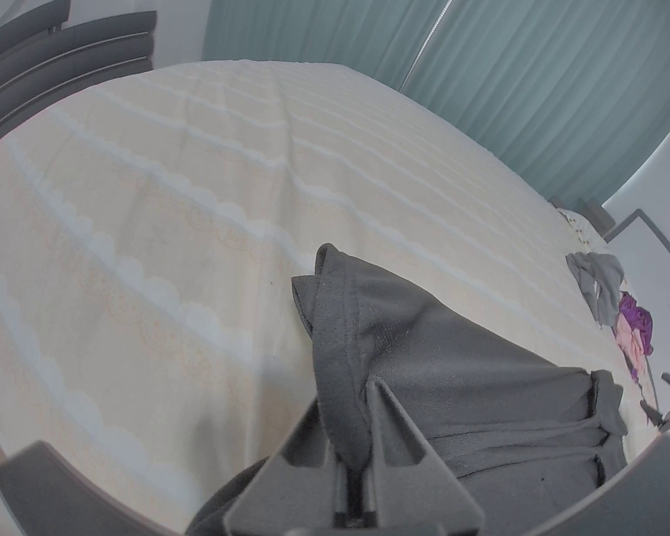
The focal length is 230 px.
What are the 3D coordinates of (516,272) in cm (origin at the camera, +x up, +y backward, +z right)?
(-0.8, -26.5, 25.8)

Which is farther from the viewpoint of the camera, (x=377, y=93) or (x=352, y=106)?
(x=377, y=93)

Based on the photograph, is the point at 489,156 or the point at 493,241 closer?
the point at 493,241

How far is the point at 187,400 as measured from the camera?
0.291 feet

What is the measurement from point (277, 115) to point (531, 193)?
1.128 metres

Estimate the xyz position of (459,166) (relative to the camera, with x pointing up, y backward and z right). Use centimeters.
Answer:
(23.5, -44.8, 28.4)

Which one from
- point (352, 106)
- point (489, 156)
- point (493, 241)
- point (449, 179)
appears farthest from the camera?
point (489, 156)

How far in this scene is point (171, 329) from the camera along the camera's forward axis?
104 mm

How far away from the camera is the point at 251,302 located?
0.426ft

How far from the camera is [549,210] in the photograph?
0.768 meters

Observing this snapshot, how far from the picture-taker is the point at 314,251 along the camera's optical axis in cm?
16.6

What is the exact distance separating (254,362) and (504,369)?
18.7 cm

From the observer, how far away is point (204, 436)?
3.23 inches

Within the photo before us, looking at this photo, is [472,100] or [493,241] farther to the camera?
[472,100]

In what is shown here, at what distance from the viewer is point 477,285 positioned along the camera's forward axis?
21.5 centimetres

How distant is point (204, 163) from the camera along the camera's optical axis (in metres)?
0.176

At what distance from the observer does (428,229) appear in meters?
0.238

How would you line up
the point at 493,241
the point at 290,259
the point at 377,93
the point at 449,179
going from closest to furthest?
the point at 290,259
the point at 493,241
the point at 449,179
the point at 377,93

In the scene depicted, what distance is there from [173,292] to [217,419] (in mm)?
72

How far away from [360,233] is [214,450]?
17.7cm

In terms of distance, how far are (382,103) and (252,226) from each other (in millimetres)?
647

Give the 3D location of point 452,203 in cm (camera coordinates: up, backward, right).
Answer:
(9.8, -30.5, 17.6)

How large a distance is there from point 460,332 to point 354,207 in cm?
14.2
